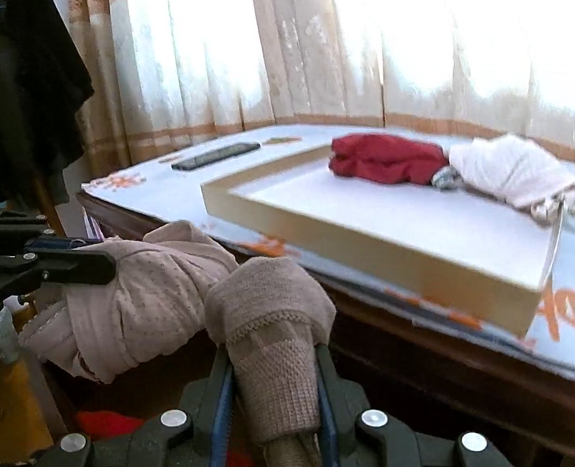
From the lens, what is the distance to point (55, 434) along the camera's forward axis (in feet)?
0.599

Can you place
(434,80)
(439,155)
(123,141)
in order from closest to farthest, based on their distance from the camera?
(439,155)
(434,80)
(123,141)

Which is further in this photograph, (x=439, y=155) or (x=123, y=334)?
(x=439, y=155)

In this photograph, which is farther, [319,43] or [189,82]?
[189,82]

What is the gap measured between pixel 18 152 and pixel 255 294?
1263mm

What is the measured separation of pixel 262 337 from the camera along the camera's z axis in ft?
0.307

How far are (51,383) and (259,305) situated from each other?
29.7 cm

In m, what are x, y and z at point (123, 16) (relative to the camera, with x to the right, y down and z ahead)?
(-0.659, -0.930, 1.055)

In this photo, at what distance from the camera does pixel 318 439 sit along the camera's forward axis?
77 mm

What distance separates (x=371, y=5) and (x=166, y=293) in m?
0.705

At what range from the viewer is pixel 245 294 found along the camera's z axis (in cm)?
10.4

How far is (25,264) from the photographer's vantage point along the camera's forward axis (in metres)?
0.118

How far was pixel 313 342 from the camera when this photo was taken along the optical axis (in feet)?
0.327

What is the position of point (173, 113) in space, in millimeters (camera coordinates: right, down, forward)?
(-400, -439, 1095)

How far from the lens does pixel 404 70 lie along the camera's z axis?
61.0 cm

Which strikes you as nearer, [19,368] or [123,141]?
[19,368]

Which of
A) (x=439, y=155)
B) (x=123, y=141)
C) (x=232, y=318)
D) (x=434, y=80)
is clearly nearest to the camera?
(x=232, y=318)

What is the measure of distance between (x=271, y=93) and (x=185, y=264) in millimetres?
806

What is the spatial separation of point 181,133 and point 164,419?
1.171 metres

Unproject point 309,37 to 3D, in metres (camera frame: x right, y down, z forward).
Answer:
(0.056, -0.472, 0.704)

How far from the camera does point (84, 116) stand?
132.9 centimetres

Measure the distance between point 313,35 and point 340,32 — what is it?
77mm

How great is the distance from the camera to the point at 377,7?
56.4 cm
